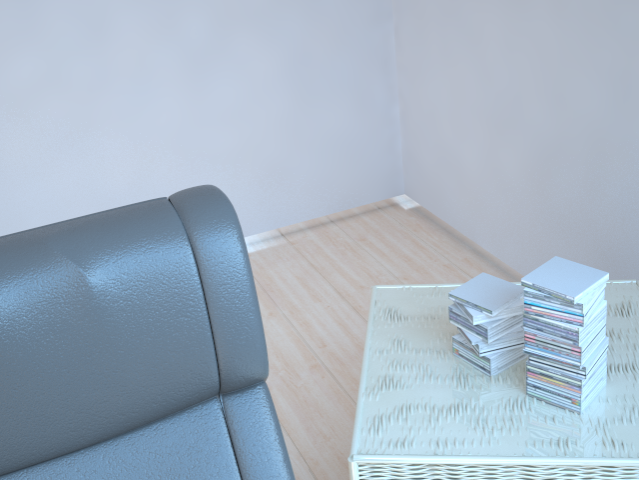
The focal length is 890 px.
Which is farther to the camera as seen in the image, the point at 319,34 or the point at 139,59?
the point at 319,34

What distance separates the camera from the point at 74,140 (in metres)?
3.52

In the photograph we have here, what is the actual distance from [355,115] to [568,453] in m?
2.38

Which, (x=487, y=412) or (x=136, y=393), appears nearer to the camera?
(x=136, y=393)

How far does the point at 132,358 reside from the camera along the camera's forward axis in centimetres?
124

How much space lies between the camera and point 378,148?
161 inches

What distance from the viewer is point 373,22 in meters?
3.84

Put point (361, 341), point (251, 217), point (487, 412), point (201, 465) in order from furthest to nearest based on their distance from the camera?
point (251, 217)
point (361, 341)
point (487, 412)
point (201, 465)

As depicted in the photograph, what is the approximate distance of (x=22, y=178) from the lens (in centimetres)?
349

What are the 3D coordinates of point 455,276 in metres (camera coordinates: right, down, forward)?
(0.54, 0.14, 3.57)

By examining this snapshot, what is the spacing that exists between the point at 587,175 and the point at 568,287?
115cm

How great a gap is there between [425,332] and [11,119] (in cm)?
196

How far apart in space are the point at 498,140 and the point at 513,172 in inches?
5.4

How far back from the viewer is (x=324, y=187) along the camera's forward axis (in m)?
4.06

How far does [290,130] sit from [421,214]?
743 mm

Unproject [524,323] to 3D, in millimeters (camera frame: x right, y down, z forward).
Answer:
(443, 179, 1942)

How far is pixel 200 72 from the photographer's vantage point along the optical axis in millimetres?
3617

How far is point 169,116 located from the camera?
3637 millimetres

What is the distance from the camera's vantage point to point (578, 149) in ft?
9.55

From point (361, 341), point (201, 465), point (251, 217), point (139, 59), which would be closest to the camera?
point (201, 465)

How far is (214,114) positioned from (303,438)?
5.04ft

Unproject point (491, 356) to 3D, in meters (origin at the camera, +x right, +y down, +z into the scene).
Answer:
(0.40, 0.27, 2.09)

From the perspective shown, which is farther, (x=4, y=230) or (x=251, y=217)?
(x=251, y=217)
